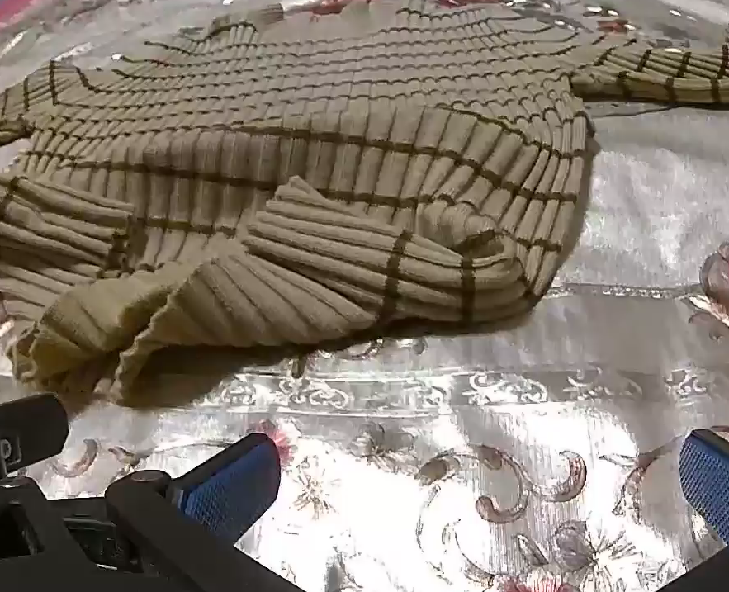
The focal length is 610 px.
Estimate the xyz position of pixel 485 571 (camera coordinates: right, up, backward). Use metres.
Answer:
(0.034, -0.084, -0.172)

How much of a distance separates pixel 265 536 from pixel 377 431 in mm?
54

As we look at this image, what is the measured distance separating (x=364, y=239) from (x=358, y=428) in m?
0.077

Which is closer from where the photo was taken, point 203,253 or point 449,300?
point 449,300

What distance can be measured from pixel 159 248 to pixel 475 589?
220 millimetres

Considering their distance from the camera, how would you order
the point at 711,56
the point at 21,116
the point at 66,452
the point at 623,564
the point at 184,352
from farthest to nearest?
the point at 21,116, the point at 711,56, the point at 184,352, the point at 66,452, the point at 623,564

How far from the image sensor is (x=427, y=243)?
0.805 ft

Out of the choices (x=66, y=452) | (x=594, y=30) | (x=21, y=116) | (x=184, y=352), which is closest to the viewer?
(x=66, y=452)

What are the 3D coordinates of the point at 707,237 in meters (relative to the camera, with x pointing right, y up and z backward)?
(0.164, 0.029, -0.263)

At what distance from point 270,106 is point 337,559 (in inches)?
11.46

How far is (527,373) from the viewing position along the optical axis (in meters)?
0.223

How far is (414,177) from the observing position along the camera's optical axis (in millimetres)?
281

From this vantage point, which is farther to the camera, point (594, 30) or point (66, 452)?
point (594, 30)

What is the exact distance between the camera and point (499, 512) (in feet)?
0.607

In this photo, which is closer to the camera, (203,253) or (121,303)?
(121,303)

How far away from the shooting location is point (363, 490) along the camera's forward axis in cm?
19.8

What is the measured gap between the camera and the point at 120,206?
0.971 feet

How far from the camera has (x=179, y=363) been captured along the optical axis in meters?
0.251

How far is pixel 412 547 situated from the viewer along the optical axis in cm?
18.1

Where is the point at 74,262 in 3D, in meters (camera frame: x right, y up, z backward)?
(-0.148, 0.016, -0.288)

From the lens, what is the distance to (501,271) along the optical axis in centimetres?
23.0

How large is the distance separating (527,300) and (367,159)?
10.3 cm

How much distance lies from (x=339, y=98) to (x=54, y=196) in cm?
18.6
